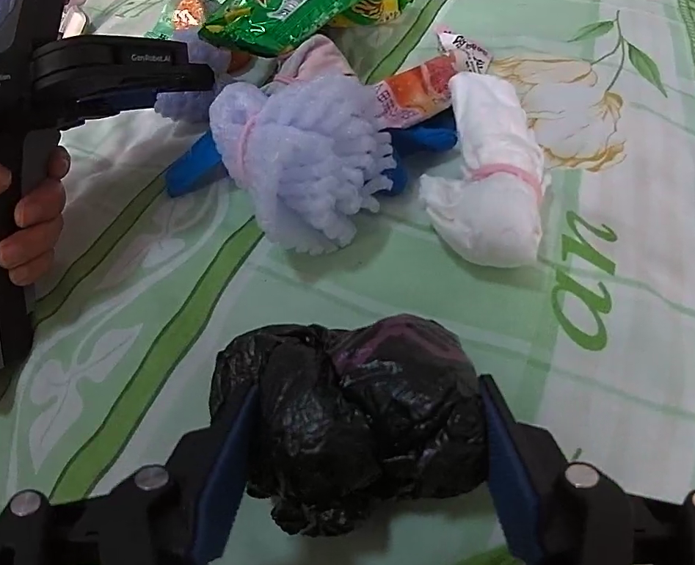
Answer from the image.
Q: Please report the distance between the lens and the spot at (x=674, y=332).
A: roughly 13.6 cm
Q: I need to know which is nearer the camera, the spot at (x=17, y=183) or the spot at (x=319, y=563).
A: the spot at (x=319, y=563)
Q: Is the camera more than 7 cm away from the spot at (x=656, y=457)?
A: yes
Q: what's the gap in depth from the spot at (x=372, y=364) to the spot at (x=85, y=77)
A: roughly 4.3 cm
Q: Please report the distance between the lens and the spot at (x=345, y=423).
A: roughly 9.9 cm
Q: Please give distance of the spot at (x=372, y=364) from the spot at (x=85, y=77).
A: roughly 16.2 cm
